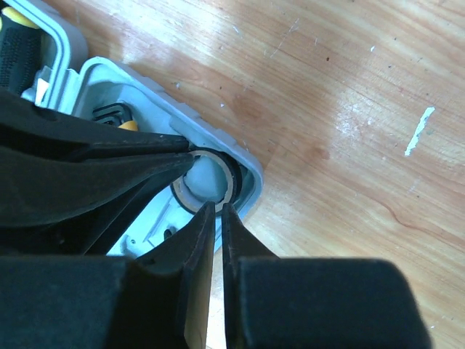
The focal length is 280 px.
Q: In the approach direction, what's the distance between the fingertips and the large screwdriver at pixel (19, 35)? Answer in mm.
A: Approx. 81 millimetres.
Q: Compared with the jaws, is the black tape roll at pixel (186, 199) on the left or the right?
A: Left.
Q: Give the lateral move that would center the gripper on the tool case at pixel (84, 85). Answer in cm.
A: 7.8 centimetres left.
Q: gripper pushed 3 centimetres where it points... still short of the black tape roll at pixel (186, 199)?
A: No.
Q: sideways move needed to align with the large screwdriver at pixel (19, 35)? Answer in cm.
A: 11.3 centimetres left.
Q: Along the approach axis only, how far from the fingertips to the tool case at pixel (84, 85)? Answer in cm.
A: Approx. 6.2 centimetres.
